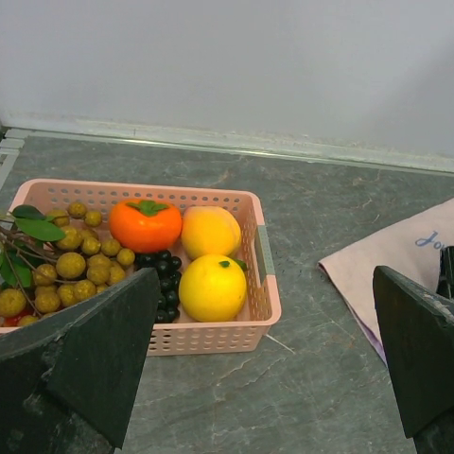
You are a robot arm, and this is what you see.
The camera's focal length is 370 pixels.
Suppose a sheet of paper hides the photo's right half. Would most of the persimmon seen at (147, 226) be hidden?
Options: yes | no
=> no
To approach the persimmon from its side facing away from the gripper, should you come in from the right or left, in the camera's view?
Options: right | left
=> left
